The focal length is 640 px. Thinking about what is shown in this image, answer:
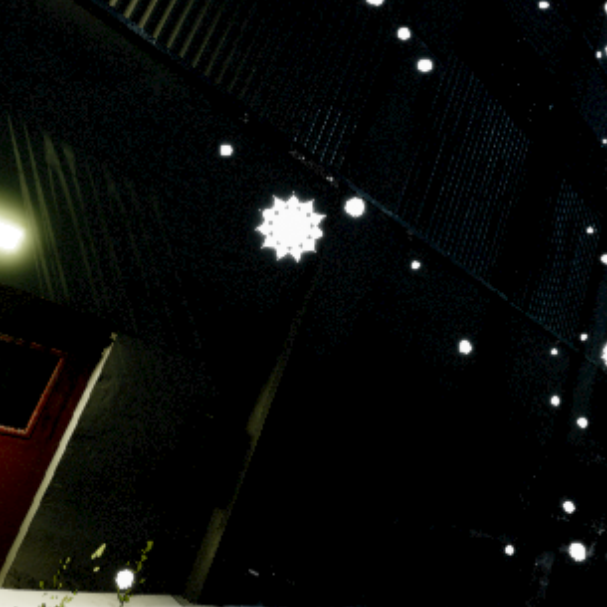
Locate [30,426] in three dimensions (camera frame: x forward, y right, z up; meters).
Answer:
(6.25, -2.40, -1.00)

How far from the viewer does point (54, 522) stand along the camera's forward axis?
651cm

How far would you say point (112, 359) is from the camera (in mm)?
6526

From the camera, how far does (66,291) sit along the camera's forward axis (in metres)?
6.08

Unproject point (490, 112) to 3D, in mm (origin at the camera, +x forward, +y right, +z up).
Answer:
(10159, 3195, 3279)

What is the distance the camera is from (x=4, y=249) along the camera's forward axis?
5.53m

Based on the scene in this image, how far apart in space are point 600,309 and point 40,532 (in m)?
11.6

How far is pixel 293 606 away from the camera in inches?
340

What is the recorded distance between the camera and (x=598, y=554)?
15.9 metres

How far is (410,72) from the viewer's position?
834 cm

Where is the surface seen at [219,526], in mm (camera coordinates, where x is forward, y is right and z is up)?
(7622, -853, -2289)

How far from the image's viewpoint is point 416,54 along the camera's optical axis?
27.4 ft

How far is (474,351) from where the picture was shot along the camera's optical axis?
10.9 metres
